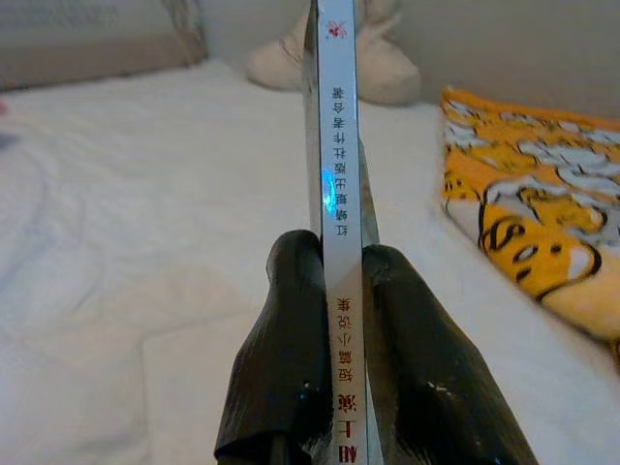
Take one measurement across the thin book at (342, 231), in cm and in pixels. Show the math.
Physical span ~ 1.0 cm
Endpoints: (317, 233), (361, 231)
Span in the image = sqrt((361 - 317)**2 + (233 - 231)**2) = 44 px
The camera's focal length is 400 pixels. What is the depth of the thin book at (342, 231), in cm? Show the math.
Depth = focal length * physical span / span in the image = 400 * 1.0 / 44 = 9.1 cm
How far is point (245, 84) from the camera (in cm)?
102.1
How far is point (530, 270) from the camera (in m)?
0.368
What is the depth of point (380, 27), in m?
0.950
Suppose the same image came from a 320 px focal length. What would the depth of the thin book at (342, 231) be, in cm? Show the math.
Depth = focal length * physical span / span in the image = 320 * 1.0 / 44 = 7.3 cm
